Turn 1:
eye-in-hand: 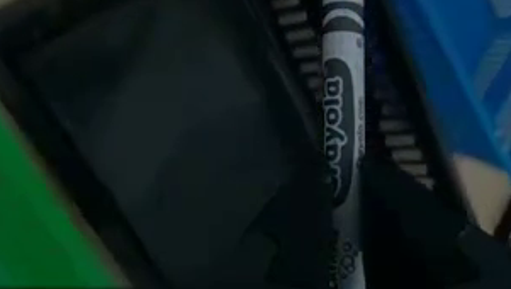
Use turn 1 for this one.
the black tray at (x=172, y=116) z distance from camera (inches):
7.5
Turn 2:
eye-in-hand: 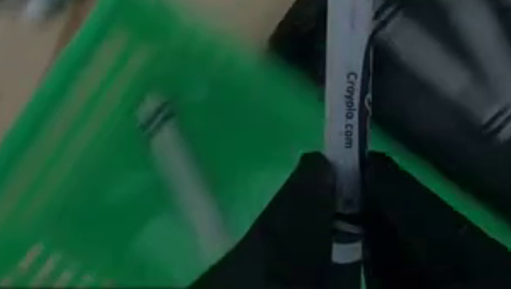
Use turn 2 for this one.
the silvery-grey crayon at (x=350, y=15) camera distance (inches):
3.6
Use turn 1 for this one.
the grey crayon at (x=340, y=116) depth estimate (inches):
4.2
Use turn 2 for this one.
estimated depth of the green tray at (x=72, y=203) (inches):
8.5
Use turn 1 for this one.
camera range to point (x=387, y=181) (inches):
3.6
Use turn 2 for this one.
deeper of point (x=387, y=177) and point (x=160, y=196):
point (x=160, y=196)
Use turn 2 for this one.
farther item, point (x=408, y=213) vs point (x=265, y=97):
point (x=265, y=97)
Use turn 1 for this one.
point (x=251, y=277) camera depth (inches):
2.4
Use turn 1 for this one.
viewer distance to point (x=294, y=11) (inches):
7.7
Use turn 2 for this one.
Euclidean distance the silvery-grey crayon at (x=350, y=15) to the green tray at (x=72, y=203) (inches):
6.1
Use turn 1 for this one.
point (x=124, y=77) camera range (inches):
7.0
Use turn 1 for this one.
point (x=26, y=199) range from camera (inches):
4.6
